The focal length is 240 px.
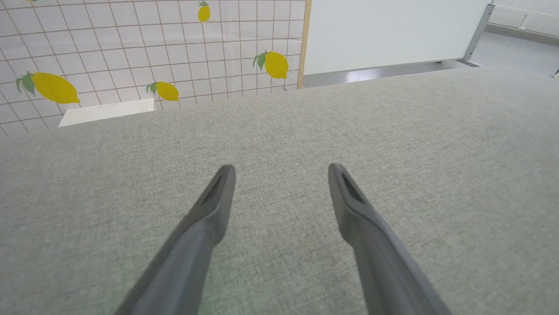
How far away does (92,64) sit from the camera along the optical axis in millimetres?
543

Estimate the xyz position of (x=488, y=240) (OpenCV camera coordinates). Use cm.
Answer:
(10.8, 4.3, 12.2)

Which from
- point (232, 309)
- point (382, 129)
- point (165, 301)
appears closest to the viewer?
point (165, 301)

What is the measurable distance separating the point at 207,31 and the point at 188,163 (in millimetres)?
568

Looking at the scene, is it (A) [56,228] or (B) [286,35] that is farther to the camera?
(B) [286,35]

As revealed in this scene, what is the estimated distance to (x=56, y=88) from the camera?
0.540 metres

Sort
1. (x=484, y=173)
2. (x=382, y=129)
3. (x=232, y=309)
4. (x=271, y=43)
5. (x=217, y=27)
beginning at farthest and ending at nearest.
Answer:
(x=271, y=43) > (x=217, y=27) > (x=382, y=129) > (x=484, y=173) > (x=232, y=309)

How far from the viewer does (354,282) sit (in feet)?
0.333

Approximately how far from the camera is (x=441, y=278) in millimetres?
105

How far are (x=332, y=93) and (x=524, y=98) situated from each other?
245 mm

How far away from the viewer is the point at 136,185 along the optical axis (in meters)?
0.137

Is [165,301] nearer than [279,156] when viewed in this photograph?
Yes

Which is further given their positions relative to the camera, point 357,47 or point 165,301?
point 357,47

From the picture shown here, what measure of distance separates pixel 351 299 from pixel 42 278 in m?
0.129

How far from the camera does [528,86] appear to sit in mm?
335

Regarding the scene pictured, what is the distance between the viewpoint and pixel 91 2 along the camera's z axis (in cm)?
47.3

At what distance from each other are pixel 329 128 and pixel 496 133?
15.0 cm

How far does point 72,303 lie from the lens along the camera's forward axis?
0.087 meters

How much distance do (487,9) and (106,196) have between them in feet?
5.808

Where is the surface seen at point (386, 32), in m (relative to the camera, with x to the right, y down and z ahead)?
(0.473, -0.556, 1.049)

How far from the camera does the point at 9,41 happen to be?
0.450m

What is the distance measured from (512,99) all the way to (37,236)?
0.447m

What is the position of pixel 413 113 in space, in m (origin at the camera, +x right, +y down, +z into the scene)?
(0.131, -0.043, 0.232)
